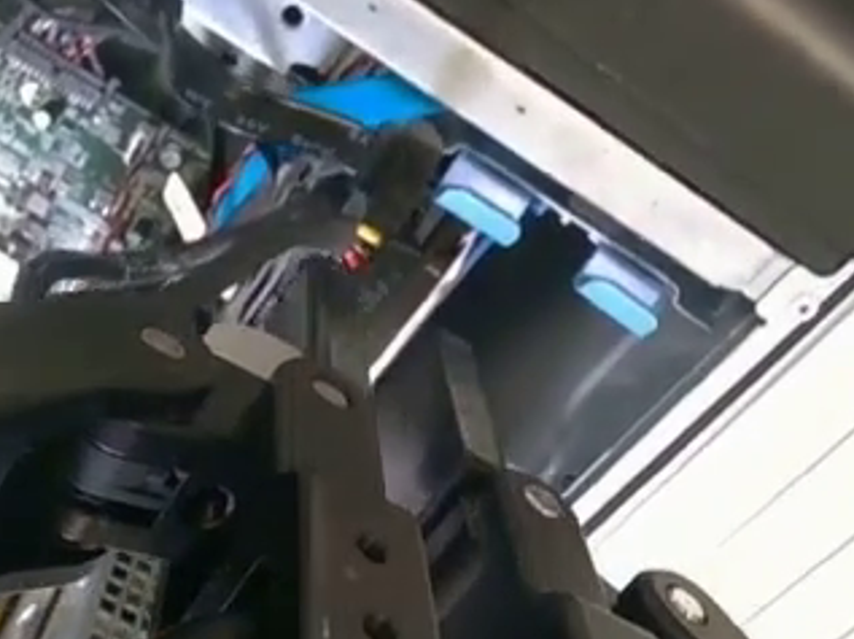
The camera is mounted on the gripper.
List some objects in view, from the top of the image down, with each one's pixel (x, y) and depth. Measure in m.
1. black plastic object: [268, 117], 0.156 m
2. black plastic object: [567, 389], 0.250 m

